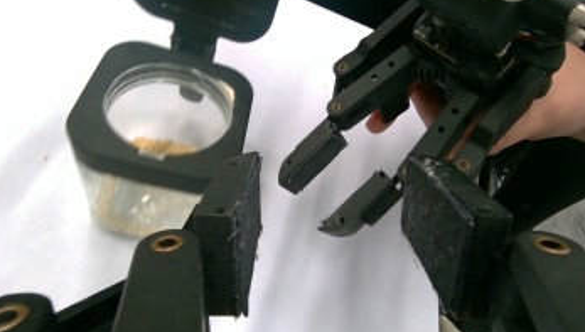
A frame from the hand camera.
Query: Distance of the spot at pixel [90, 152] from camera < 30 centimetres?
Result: yes
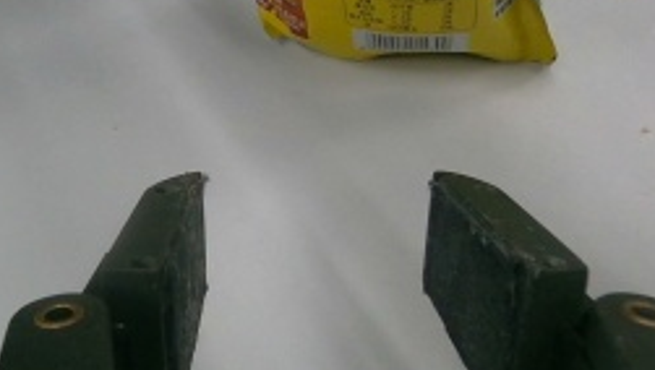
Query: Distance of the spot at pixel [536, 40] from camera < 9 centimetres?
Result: no
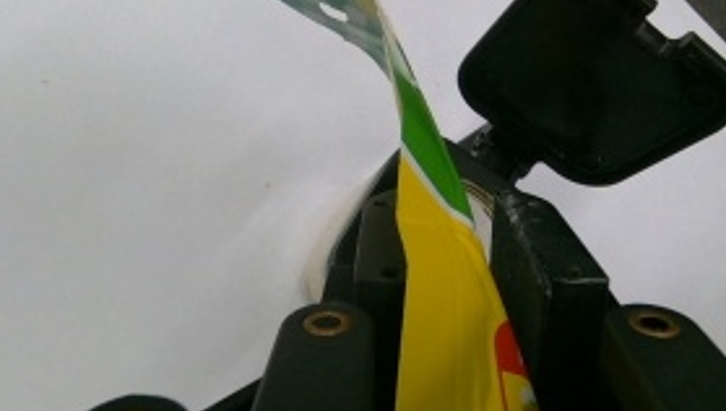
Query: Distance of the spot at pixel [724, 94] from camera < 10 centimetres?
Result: no
